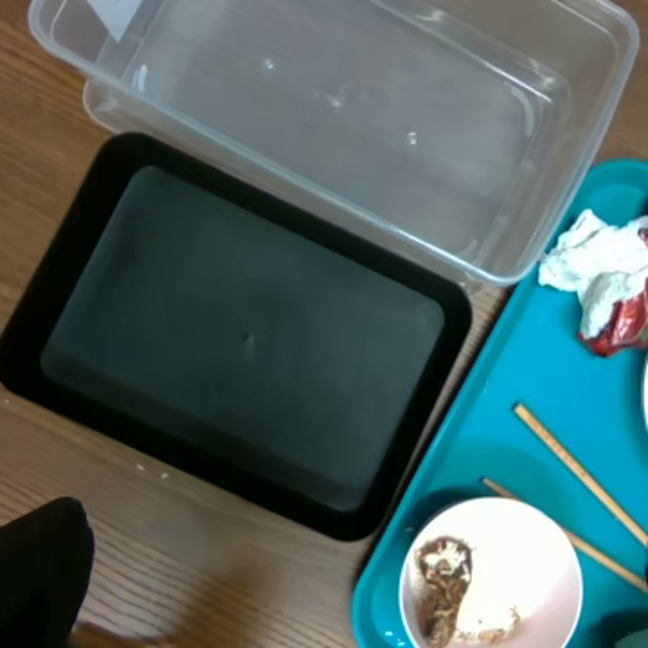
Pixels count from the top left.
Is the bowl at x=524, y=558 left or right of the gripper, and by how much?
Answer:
10.5 centimetres to the right
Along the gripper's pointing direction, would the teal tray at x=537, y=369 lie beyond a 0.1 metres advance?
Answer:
yes
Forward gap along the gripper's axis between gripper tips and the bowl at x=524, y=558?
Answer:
around 21.8 centimetres
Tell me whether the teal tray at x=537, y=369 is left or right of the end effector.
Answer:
right
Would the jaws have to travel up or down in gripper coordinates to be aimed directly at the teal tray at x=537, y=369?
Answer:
down
